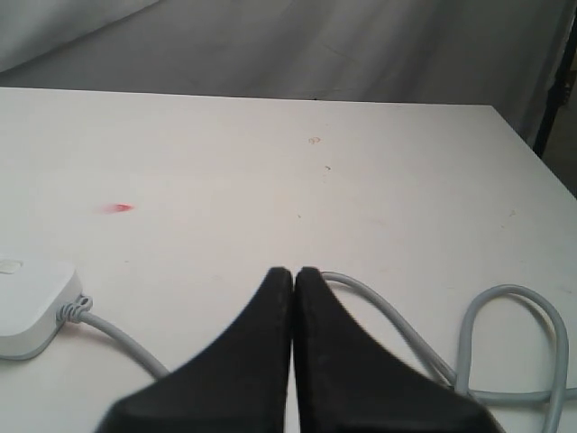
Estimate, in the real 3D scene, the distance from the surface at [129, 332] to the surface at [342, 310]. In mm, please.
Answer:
263 millimetres
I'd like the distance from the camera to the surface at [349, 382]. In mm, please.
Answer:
63 millimetres
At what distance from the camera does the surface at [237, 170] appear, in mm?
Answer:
501 millimetres
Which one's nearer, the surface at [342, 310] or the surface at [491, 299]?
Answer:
the surface at [342, 310]
